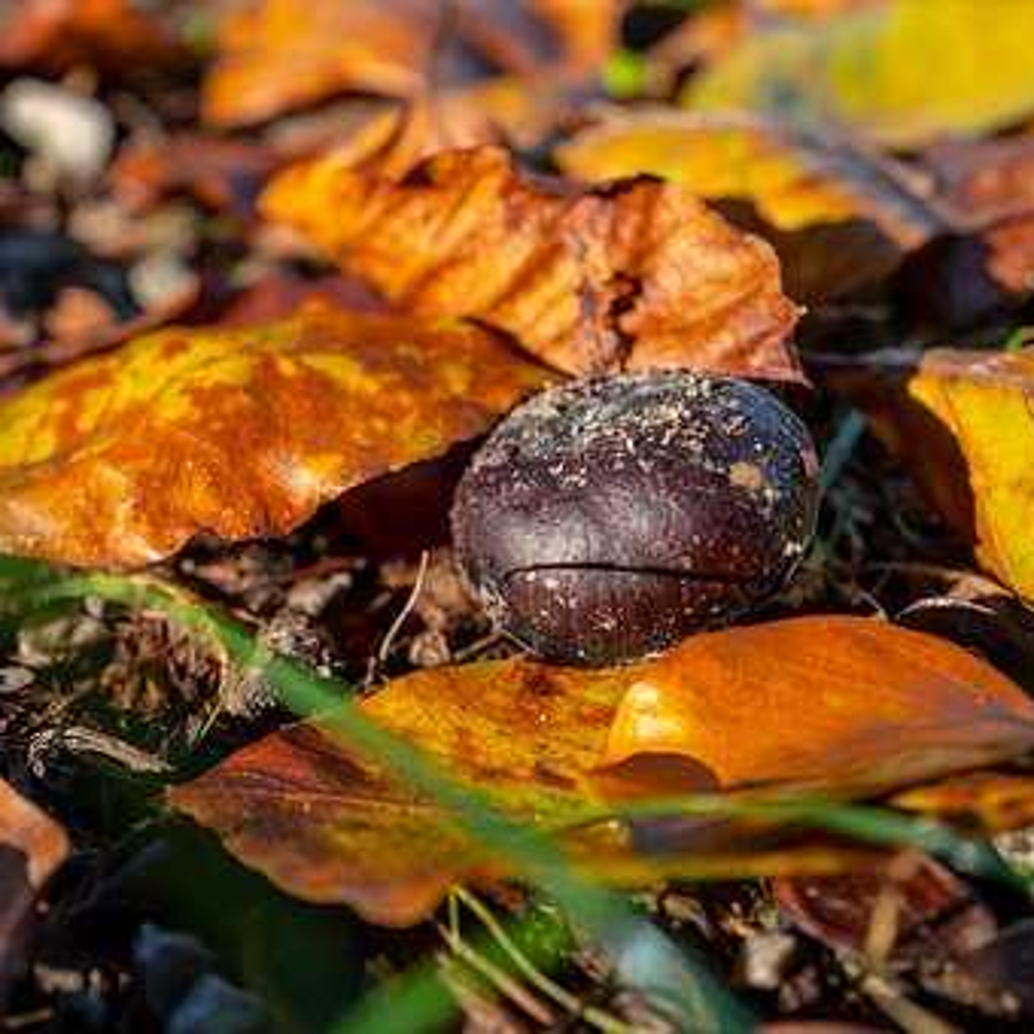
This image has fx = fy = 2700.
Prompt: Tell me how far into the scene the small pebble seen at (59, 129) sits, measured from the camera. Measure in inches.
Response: 14.8 inches

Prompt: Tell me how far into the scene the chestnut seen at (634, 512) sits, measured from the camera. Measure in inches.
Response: 9.0 inches

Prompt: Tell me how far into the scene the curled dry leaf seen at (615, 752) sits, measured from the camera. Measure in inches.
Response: 8.7 inches

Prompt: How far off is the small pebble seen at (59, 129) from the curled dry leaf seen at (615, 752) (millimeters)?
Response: 180 millimeters

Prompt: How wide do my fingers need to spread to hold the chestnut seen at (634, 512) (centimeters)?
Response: 3.2 centimeters

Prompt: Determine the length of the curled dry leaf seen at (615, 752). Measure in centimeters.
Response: 6.7 centimeters

